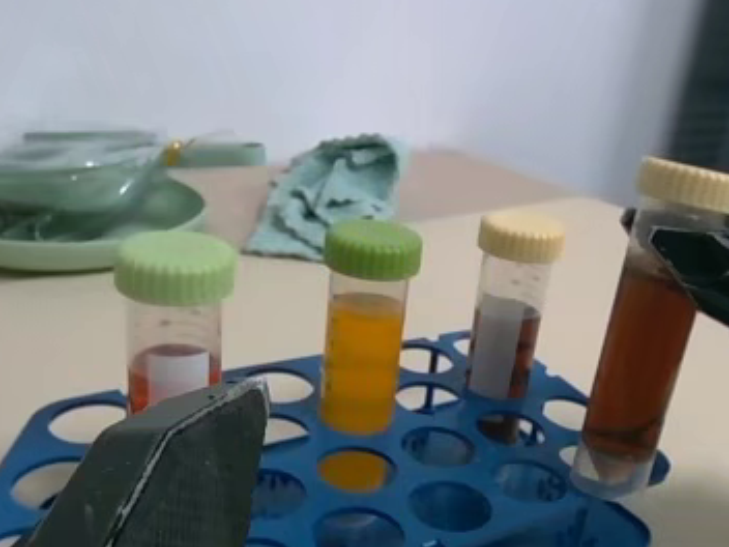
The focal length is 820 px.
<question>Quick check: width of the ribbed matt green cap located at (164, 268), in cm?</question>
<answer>about 3.4 centimetres</answer>
